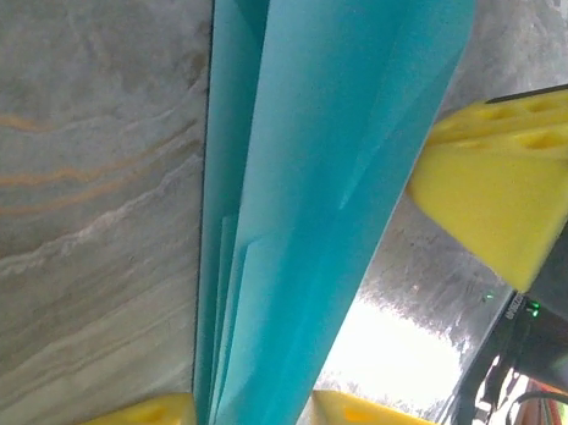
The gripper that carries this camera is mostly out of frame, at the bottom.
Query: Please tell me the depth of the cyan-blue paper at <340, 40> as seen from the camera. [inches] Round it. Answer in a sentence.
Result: It's about 4 inches away.
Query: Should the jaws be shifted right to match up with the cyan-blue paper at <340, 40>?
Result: yes
